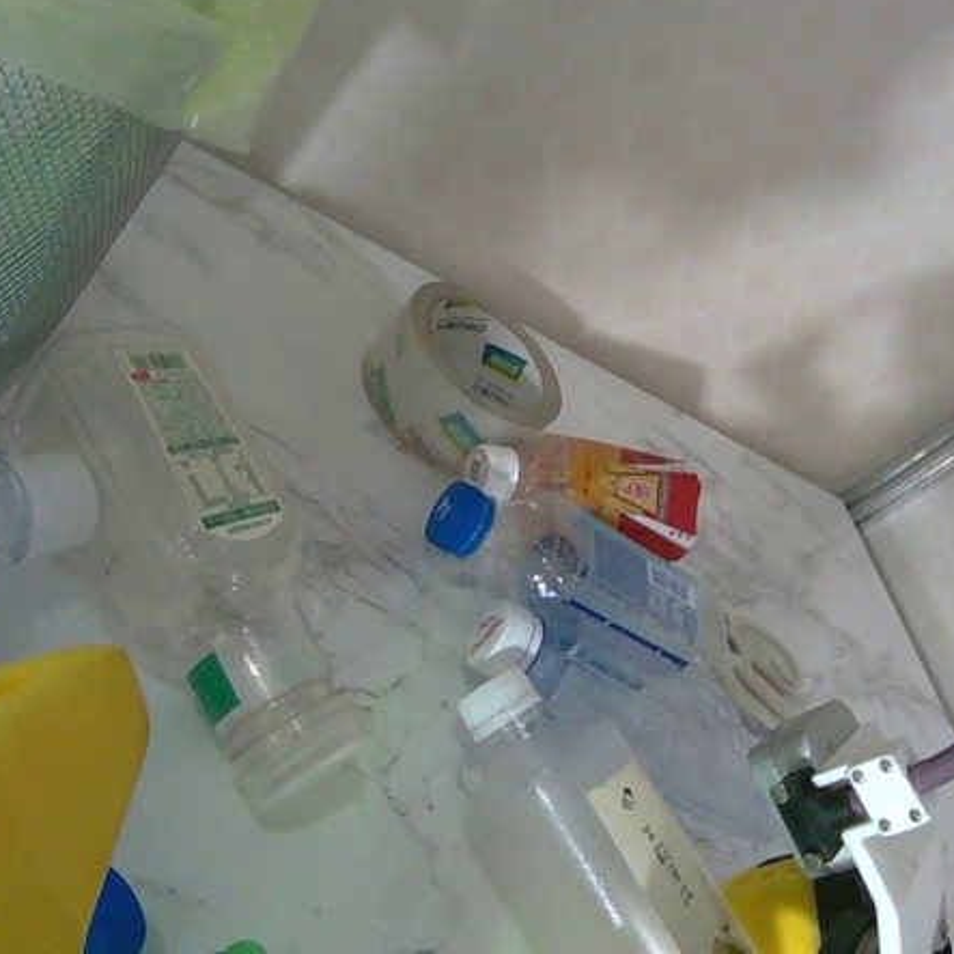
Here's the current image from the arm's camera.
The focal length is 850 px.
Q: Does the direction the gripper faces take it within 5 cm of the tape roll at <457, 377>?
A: no
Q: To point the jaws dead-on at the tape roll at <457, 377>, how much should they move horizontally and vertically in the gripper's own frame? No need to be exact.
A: left: 6 cm, down: 11 cm
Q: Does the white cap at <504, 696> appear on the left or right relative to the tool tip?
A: left
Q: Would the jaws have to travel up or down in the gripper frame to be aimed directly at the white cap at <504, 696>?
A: down
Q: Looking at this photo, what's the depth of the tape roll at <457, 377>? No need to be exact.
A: 42 cm
